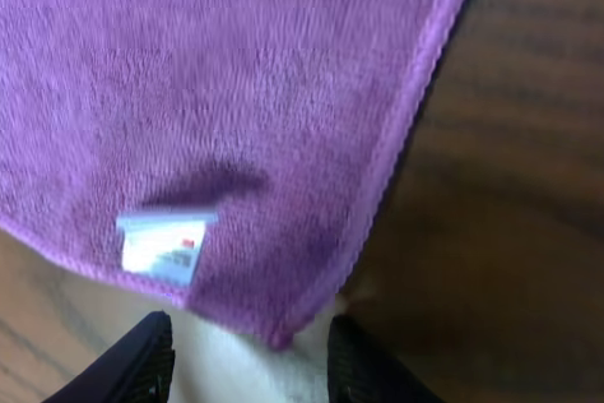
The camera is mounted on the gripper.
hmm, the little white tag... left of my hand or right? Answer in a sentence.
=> Pretty sure it's left.
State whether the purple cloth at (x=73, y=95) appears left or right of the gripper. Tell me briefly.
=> Easy: left.
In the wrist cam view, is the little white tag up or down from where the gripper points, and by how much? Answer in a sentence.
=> Jog 20 mm up.
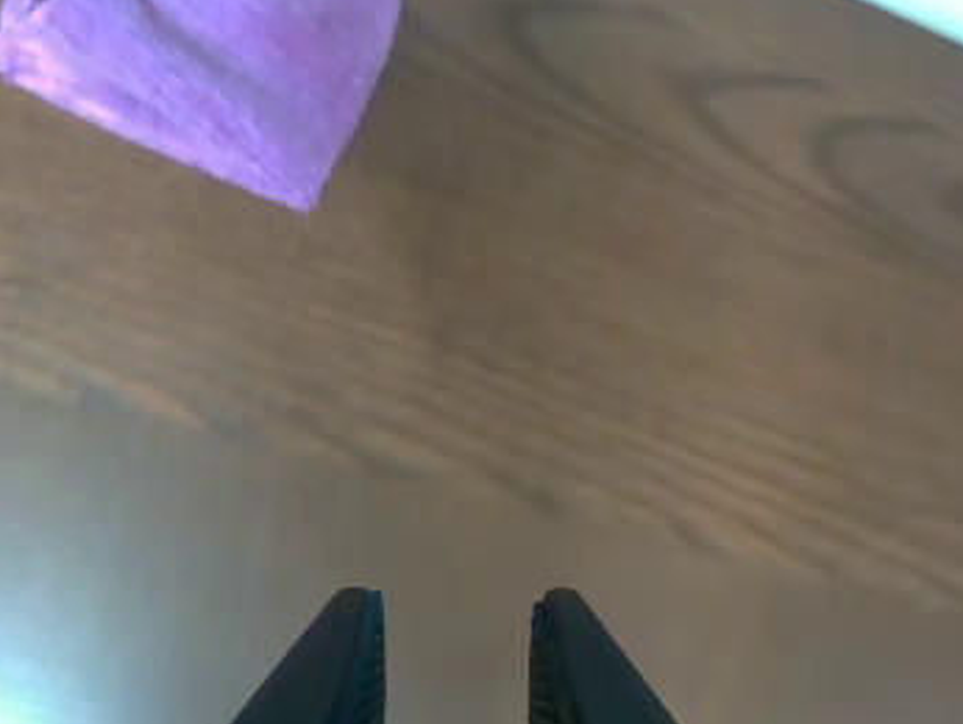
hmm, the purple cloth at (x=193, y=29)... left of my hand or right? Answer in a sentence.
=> Pretty sure it's left.
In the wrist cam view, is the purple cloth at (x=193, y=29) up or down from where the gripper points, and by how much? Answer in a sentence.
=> Jog 10 mm up.
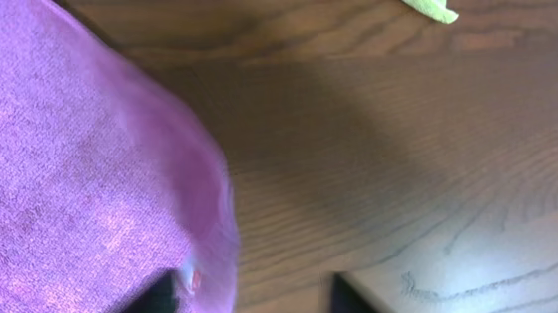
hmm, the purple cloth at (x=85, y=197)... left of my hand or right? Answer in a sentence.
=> Pretty sure it's left.
